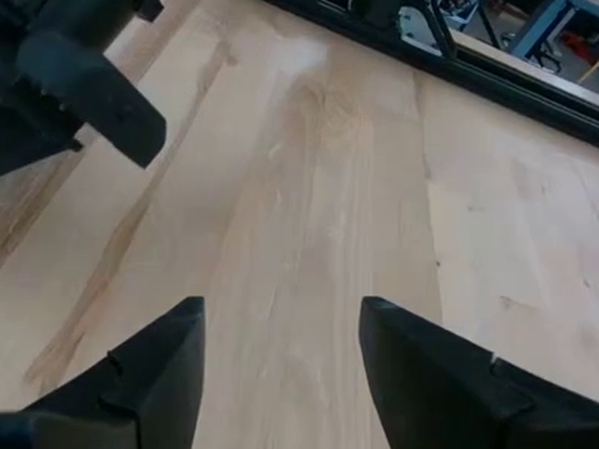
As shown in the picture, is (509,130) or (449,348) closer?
(449,348)

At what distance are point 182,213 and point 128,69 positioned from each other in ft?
0.459

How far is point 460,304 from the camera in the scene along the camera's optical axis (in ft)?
1.033

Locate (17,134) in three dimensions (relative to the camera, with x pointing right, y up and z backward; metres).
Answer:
(-0.123, 0.039, -0.195)

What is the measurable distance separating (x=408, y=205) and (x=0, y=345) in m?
0.278

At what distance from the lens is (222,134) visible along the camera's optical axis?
1.087 ft

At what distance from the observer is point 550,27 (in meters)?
2.207

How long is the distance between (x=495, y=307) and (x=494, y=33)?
3.350m

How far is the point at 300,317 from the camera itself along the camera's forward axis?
0.837 ft

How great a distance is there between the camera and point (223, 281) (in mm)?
248

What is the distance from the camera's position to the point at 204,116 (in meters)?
0.336

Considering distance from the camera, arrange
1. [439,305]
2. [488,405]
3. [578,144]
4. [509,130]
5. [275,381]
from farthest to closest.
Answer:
[578,144], [509,130], [439,305], [275,381], [488,405]

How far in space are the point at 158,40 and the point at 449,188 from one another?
262 millimetres

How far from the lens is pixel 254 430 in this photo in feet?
0.668

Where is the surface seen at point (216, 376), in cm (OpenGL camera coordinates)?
(-3.8, -6.8, -21.2)

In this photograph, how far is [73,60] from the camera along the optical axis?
14.5 cm

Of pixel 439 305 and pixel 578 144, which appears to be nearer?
pixel 439 305

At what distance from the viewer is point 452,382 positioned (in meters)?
0.072

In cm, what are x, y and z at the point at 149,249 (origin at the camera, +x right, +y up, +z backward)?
(-7.8, -1.3, -24.2)

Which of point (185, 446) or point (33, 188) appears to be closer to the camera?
point (185, 446)

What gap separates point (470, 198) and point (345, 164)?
0.367 feet

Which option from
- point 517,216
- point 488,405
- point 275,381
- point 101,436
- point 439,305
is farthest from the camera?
point 517,216

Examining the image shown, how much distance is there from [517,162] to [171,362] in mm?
480
